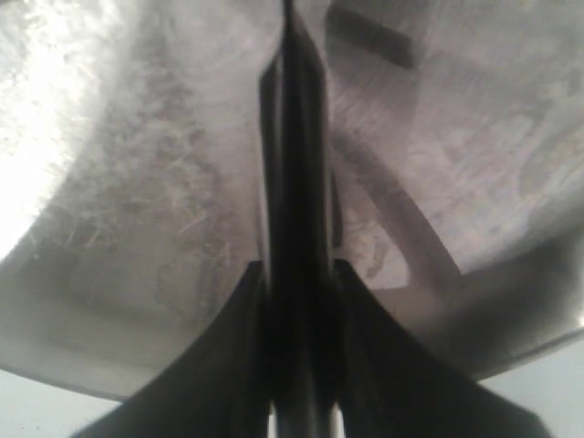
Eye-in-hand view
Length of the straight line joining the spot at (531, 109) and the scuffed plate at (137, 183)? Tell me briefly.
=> Approximately 94 millimetres.
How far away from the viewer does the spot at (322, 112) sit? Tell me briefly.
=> Depth: 101 millimetres.
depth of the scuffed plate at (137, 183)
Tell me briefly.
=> 116 millimetres from the camera.
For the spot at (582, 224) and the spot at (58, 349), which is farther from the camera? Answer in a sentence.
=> I'd go with the spot at (58, 349).
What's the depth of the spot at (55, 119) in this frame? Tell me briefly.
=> Maybe 108 millimetres.
